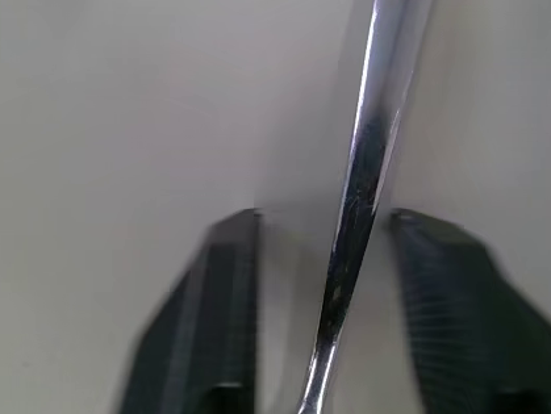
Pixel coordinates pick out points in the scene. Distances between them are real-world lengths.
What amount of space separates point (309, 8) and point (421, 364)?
0.07 meters

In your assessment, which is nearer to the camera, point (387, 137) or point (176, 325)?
point (176, 325)

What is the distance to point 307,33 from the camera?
10.3cm

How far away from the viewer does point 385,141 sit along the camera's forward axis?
10.2 centimetres

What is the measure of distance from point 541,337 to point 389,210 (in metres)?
0.04

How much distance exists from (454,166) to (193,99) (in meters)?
0.05

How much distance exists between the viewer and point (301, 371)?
105 millimetres

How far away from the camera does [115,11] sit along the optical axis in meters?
0.11

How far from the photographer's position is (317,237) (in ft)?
0.34

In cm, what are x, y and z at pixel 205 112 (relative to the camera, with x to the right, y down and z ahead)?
(-1.4, -2.0, 10.6)

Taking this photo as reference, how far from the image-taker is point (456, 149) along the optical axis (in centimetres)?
10.2

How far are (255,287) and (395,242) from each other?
0.03m

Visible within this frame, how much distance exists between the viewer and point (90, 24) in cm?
10.7

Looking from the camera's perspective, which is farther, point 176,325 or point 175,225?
point 175,225

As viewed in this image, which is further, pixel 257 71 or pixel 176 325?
pixel 257 71

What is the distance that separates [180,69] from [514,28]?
0.218 ft

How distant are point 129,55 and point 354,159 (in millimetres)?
52

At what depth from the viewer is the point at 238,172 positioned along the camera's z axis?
0.11 metres

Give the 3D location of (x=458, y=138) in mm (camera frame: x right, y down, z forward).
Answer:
(35, -13, 102)

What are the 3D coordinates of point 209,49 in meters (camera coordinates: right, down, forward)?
(-0.014, -0.033, 0.106)

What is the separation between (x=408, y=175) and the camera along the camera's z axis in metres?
0.10
